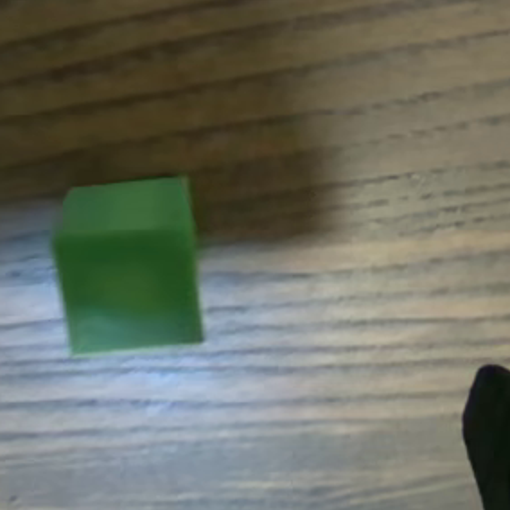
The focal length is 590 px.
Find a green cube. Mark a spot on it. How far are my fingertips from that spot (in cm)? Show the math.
Where the fingertips would meet: at (176, 395), depth ≈ 9.9 cm
Green cube: at (126, 266), depth ≈ 10.9 cm
Forward = object depth - fingertip depth = 10.9 - 9.9 = 1.0 cm
Right of the fingertips ≈ -0.9 cm
Down from the fingertips ≈ -2.1 cm
Straight-line distance = sqrt(forward^2 + right^2 + down^2) = sqrt(1.0^2 + (-0.9)^2 + (-2.1)^2) = 2.5 cm
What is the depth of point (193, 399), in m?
0.151
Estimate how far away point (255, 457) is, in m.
0.158
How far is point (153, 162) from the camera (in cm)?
13.0
